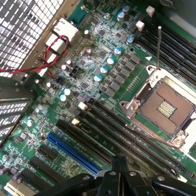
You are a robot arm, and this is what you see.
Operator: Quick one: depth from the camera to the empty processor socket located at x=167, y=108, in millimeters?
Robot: Around 199 millimeters
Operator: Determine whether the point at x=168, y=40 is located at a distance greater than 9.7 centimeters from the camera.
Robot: Yes
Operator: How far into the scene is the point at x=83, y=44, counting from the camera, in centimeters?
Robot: Around 21 centimeters
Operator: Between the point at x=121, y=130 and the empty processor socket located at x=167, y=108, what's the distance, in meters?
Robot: Around 0.06 meters
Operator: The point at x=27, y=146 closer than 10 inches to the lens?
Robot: Yes
